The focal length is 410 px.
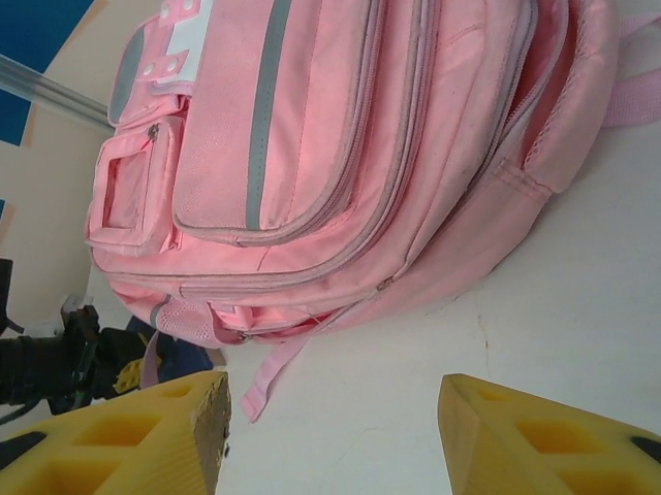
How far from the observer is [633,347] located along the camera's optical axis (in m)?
0.193

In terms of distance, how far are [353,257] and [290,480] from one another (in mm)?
205

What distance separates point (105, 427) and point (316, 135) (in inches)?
6.75

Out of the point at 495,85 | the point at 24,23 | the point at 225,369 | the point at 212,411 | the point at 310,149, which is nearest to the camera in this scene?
the point at 212,411

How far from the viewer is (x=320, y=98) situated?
215 millimetres

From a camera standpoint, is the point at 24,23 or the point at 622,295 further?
the point at 24,23

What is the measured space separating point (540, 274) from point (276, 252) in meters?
0.152

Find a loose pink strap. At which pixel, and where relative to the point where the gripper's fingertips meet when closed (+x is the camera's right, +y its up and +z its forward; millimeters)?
(271, 375), offset (-50, -76, 253)

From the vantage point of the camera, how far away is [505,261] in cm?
24.3

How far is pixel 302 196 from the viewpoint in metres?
0.215

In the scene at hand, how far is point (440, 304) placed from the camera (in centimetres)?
26.3

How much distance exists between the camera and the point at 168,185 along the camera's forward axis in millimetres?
299

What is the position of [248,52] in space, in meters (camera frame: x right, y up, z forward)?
(-0.054, 0.131, 0.270)

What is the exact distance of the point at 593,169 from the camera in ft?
0.732

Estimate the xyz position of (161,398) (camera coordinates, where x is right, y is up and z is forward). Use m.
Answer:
(-0.031, -0.029, 0.076)

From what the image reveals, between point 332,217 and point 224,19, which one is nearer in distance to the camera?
point 332,217

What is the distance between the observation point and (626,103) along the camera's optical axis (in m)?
0.220

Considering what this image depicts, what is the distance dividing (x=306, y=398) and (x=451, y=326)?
13.3cm
